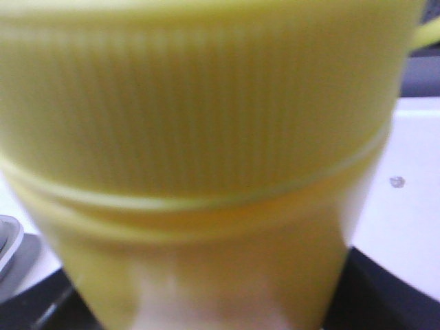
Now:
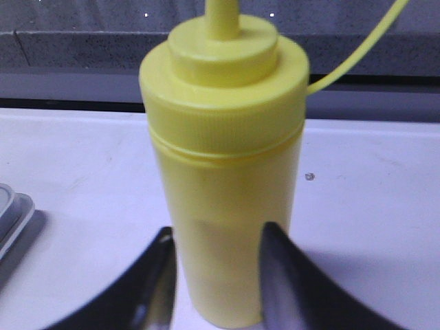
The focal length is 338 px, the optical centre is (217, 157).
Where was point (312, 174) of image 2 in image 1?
[401, 179]
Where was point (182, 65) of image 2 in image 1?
out of view
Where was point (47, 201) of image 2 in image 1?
hidden
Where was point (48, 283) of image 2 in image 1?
out of view
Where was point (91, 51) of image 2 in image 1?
hidden
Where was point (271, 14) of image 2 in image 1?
out of view
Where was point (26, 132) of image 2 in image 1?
hidden
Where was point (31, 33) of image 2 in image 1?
hidden
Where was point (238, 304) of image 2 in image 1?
out of view
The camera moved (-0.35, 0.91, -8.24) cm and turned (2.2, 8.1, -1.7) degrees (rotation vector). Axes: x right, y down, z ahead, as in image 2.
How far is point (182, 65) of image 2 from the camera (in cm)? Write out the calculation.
Same point in image 1: out of view, so can't triangulate
Depth ≈ 10.8 cm
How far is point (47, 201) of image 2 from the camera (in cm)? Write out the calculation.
Same point in image 1: hidden, so can't triangulate
Depth ≈ 30.5 cm
